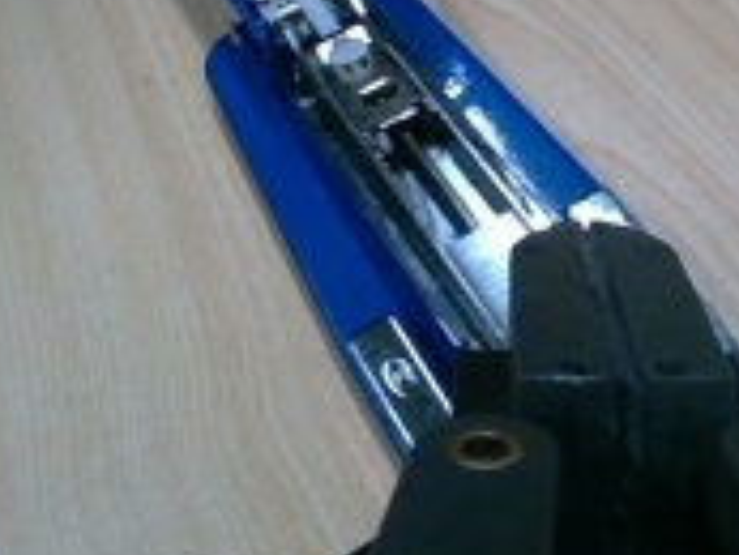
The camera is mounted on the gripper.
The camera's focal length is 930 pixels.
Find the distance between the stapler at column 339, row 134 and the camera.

Depth: 6.7 in.

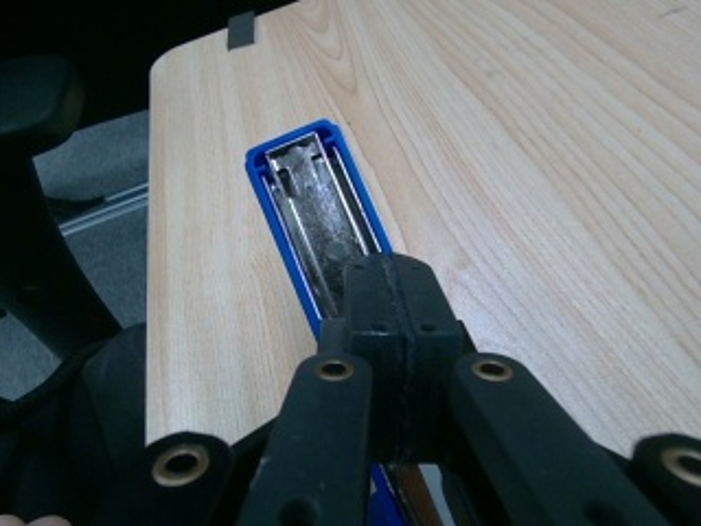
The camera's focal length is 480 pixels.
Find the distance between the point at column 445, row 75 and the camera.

Depth: 10.4 in.

